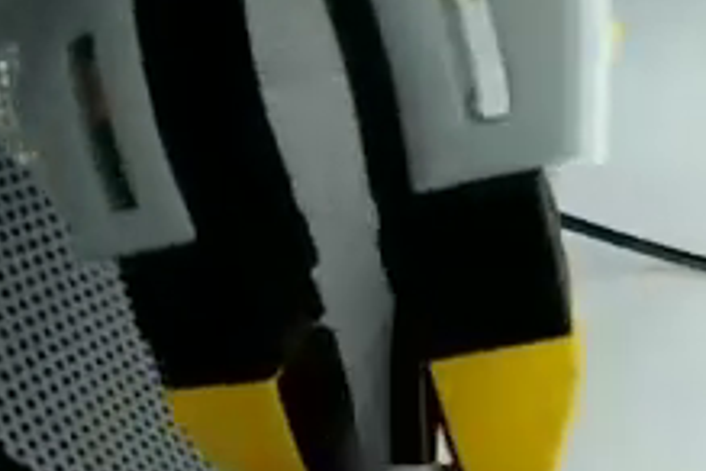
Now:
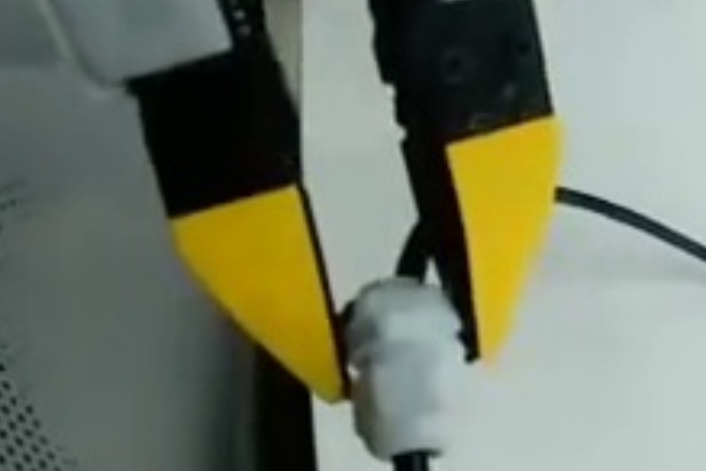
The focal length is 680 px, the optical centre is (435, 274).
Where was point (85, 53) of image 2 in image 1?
moved
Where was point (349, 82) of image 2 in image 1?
hidden
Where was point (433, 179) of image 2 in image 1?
moved
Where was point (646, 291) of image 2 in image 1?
out of view
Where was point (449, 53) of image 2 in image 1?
moved
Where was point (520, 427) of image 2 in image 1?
out of view
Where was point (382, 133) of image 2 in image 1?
hidden
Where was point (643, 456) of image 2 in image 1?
out of view
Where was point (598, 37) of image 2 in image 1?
out of view
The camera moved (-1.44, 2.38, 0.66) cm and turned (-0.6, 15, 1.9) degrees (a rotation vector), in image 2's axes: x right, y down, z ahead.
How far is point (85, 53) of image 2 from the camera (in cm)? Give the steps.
In image 1: it moved, so can't triangulate
Depth by eye ≈ 8.6 cm
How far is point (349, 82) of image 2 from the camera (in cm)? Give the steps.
In image 1: hidden, so can't triangulate
Depth by eye ≈ 31.5 cm
